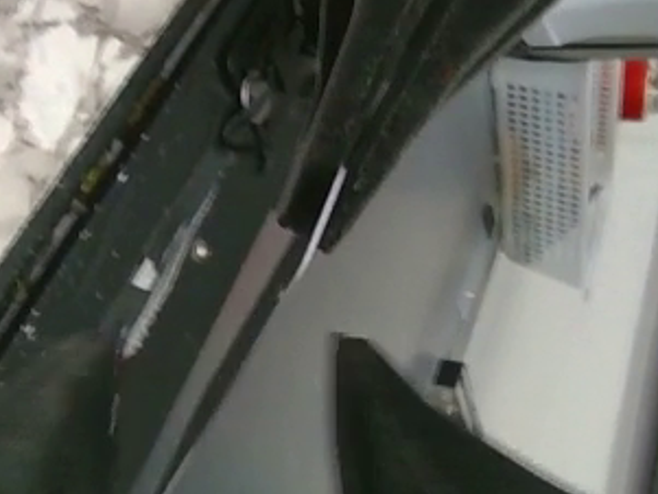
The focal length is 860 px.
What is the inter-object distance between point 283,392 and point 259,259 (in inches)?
4.21

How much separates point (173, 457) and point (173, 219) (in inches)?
5.24

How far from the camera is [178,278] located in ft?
1.497

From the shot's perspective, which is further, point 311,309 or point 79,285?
point 311,309

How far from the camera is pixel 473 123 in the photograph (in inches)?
36.34

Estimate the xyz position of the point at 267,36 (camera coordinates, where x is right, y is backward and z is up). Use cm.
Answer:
(-3.7, -50.4, 12.4)

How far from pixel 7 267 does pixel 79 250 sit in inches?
1.81

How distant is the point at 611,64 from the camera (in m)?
0.984

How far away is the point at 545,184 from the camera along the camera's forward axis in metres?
1.003

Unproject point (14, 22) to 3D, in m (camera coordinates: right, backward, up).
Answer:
(-0.127, -0.336, 0.090)

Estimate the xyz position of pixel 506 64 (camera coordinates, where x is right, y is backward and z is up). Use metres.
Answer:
(0.182, -0.907, 0.190)

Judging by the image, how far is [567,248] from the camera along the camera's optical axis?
1060 millimetres

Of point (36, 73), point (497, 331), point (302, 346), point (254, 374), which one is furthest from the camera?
point (497, 331)

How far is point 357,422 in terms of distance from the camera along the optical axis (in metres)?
0.110

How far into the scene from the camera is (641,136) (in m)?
2.992

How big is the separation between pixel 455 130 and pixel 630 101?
0.698 metres

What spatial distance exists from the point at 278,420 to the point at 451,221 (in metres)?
0.375

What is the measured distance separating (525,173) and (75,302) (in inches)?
27.96

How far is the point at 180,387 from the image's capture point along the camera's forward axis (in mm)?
470

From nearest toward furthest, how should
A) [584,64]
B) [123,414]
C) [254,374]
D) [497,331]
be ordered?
[123,414] < [254,374] < [584,64] < [497,331]

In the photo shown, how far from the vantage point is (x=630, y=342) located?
8.554 feet

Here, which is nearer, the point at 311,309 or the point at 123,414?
the point at 123,414

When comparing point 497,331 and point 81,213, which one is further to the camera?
point 497,331
